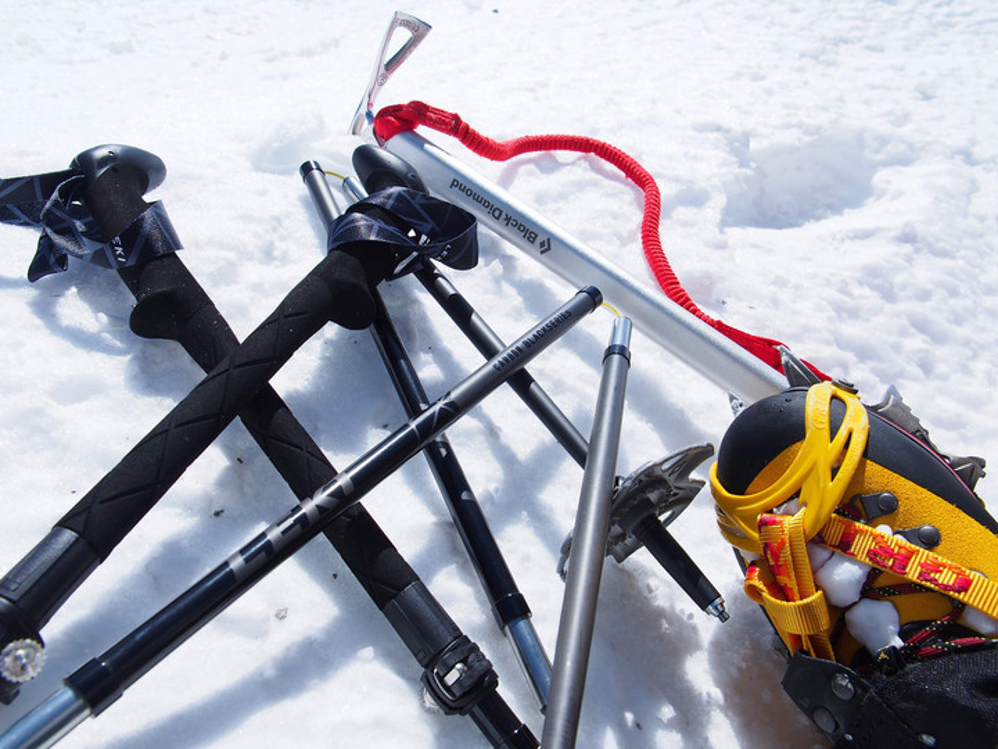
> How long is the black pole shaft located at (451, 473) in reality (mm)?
324 mm end to end.
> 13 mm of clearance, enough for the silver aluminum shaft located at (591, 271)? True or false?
false
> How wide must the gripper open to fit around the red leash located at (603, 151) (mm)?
13 mm, roughly.
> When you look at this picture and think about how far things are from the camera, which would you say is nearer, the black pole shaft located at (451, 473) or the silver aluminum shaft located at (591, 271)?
That's the black pole shaft.
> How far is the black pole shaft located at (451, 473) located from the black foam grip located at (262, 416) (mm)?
The distance is about 112 mm.
